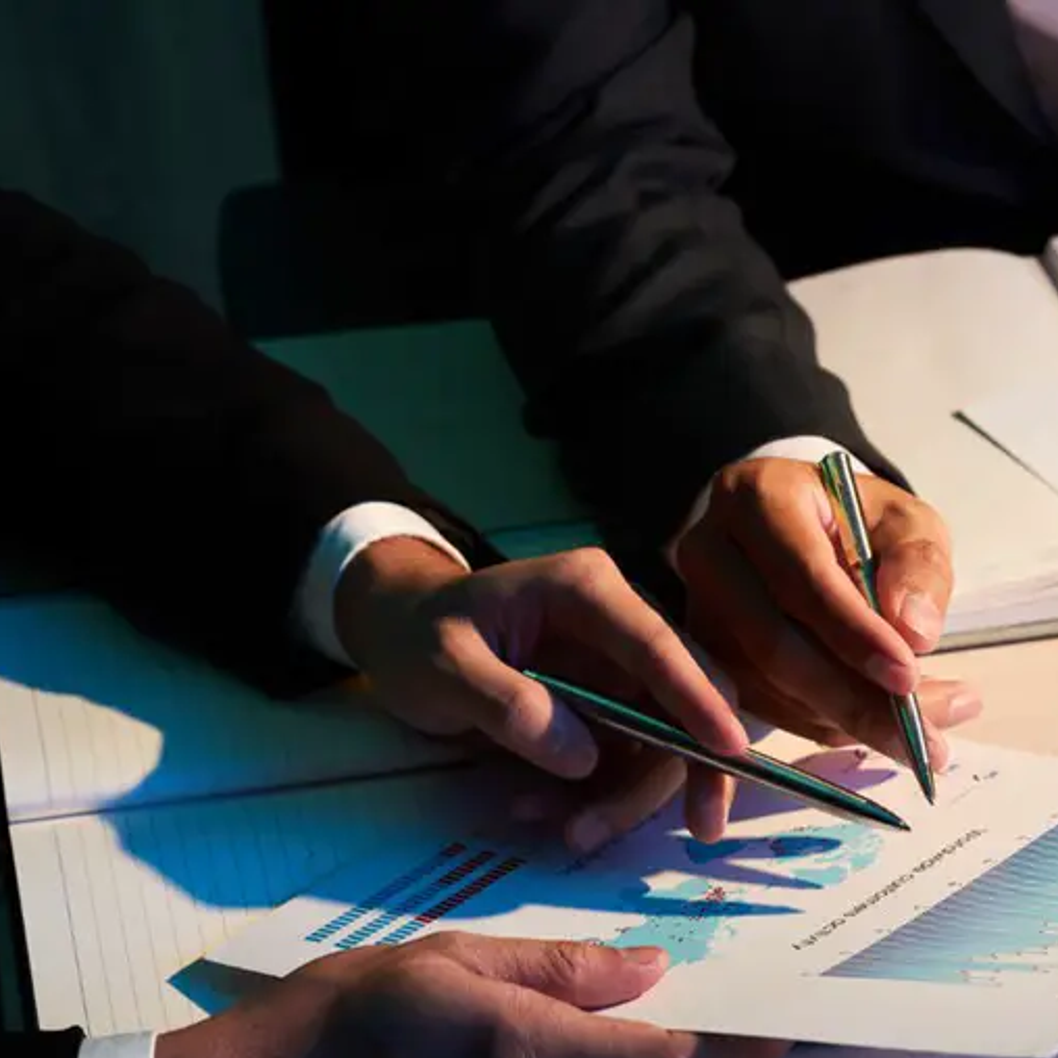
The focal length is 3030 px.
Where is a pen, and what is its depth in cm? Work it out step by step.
Position in the image: (715, 759)
Opposite edges: (523, 671), (907, 829)
Size in pixels = √((907 − 523)² + (829 − 671)²) = 415 px
True size ≈ 11.1 cm
Depth = focal length × true size / size in pixels = 3030 × 11.1 / 415 = 81.0 cm
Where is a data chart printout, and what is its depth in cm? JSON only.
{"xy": [886, 907], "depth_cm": 77.4}
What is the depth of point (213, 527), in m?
0.91
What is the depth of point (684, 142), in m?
1.07
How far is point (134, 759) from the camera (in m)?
0.86
